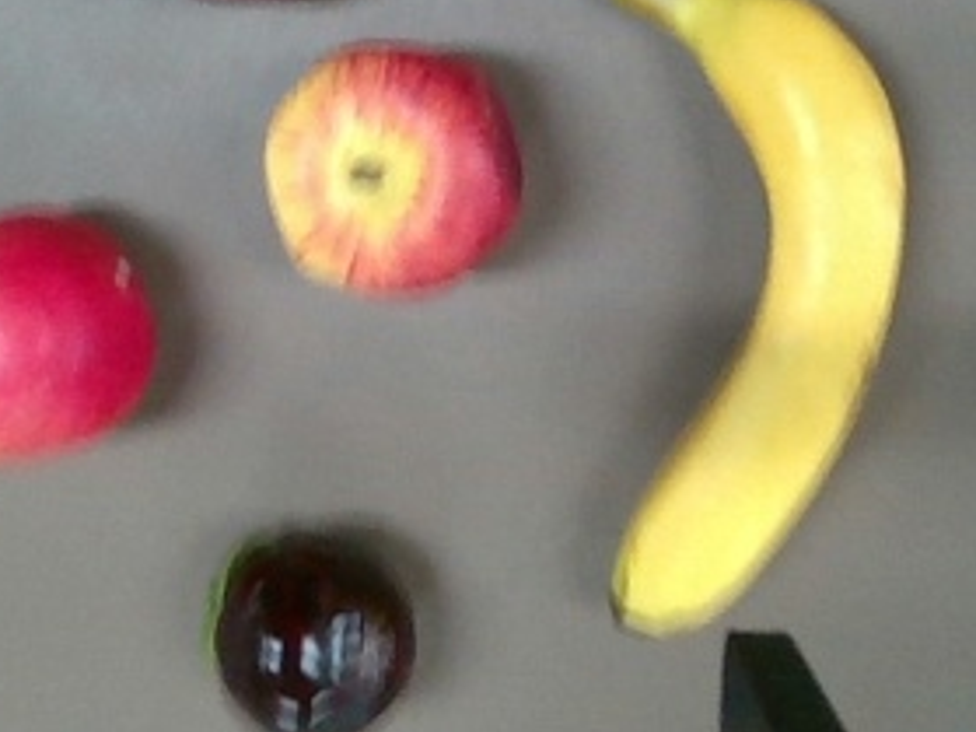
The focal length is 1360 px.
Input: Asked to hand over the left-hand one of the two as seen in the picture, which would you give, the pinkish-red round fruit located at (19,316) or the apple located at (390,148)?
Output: the pinkish-red round fruit
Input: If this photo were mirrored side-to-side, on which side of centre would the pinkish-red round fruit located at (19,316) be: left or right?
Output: right
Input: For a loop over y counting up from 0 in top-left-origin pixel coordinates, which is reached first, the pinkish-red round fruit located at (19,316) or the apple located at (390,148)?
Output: the apple
